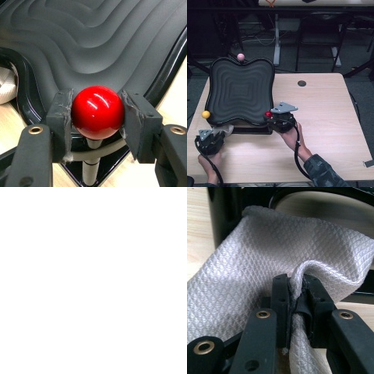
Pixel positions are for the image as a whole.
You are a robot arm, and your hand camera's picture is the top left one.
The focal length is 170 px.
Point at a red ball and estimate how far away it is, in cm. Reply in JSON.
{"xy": [96, 112], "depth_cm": 8.5}
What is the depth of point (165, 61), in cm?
12.8
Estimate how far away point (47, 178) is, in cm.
4.6
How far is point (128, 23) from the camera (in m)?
0.162
